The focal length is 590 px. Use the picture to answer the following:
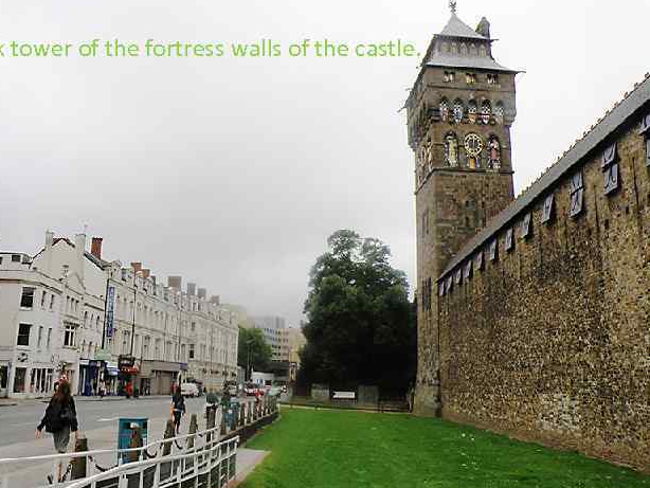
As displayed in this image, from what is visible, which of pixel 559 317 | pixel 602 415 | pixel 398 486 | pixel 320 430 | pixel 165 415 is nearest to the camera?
pixel 398 486

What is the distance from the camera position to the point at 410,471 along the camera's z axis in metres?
13.3

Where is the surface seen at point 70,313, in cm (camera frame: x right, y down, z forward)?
(-1980, 544, 4512)

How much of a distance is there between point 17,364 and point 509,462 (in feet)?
112

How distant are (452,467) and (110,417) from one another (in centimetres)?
1557

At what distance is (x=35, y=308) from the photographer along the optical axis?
3964 cm

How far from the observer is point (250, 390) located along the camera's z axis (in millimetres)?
64605

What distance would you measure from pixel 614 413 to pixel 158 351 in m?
56.2

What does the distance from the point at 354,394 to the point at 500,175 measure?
20.1 m

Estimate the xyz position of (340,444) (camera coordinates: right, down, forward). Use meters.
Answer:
(0.48, 6.32, 18.38)

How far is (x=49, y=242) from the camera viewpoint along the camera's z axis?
48141 millimetres

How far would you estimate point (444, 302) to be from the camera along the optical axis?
3556 centimetres

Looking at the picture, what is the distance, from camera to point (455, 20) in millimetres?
47621

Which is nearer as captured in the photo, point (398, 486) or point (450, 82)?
point (398, 486)

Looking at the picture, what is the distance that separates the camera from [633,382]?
13847mm

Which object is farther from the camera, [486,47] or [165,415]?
[486,47]

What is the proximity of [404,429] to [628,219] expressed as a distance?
1427 centimetres

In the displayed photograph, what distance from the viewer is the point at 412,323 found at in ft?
166

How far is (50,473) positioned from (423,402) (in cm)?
3508

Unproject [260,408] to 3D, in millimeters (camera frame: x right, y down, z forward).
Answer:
(-2689, 6890, 24402)

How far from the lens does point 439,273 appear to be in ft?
124

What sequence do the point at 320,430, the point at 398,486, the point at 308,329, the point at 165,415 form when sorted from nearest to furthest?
the point at 398,486 → the point at 320,430 → the point at 165,415 → the point at 308,329

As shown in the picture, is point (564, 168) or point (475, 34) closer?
point (564, 168)
